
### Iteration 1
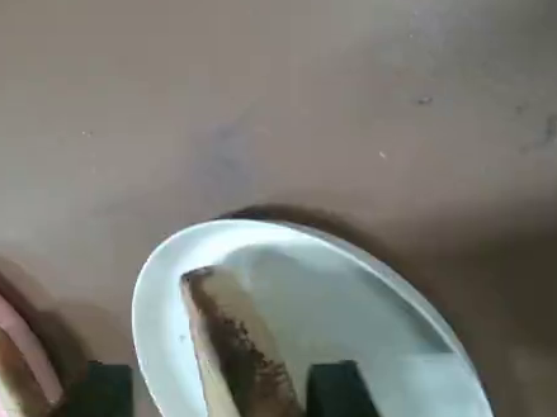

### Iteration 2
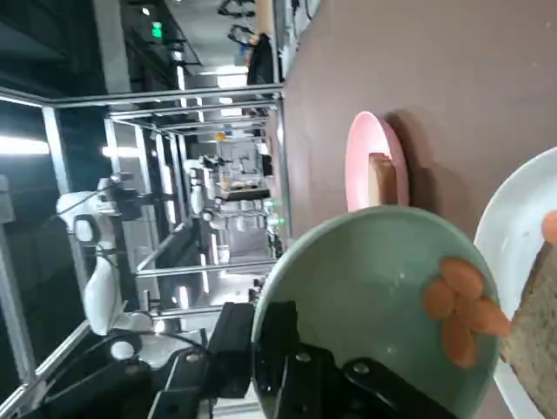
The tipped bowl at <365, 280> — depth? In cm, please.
Roughly 17 cm from the viewpoint.
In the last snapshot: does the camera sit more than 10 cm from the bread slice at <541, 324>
Yes
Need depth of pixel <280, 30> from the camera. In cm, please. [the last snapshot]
It's about 155 cm away.
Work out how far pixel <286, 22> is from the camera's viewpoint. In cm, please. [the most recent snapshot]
It's 128 cm away.
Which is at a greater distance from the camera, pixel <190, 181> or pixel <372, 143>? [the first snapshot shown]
The farther one is pixel <190, 181>.
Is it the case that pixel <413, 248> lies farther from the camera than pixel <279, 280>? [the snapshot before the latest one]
No
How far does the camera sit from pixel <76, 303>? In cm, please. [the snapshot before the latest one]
I'd say 33 cm.
